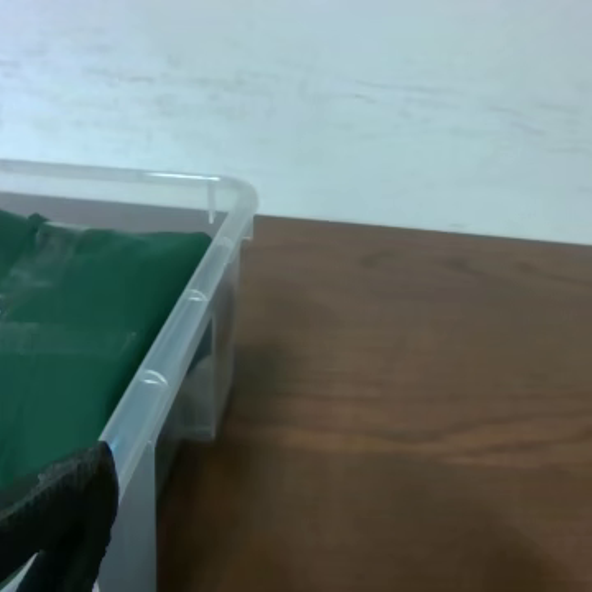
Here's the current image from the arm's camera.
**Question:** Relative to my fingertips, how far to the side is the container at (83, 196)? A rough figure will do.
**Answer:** 7 inches to the left

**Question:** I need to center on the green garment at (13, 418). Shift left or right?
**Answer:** left

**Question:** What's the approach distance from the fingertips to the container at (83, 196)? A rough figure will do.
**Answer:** 10 inches

